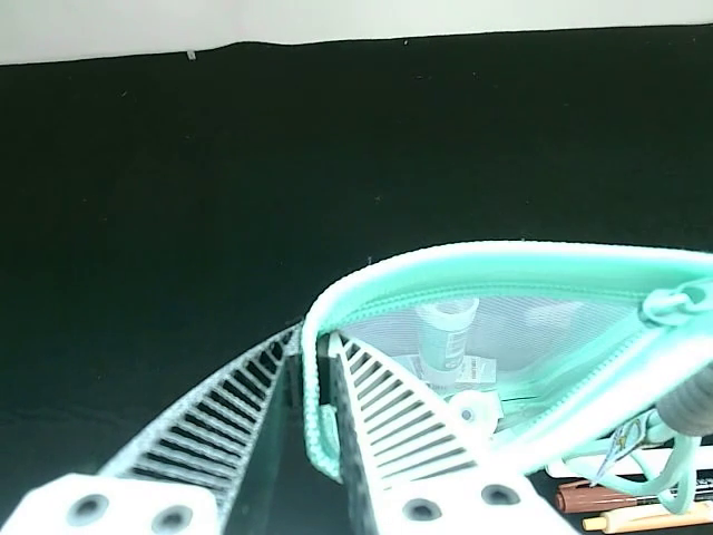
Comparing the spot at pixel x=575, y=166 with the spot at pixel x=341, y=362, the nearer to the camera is the spot at pixel x=341, y=362.
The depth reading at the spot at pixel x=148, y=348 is 28.4 centimetres.
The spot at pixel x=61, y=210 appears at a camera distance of 30.1 centimetres.
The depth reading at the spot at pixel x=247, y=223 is 29.8 centimetres.
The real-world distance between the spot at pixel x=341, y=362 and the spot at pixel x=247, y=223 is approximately 19.4 centimetres.
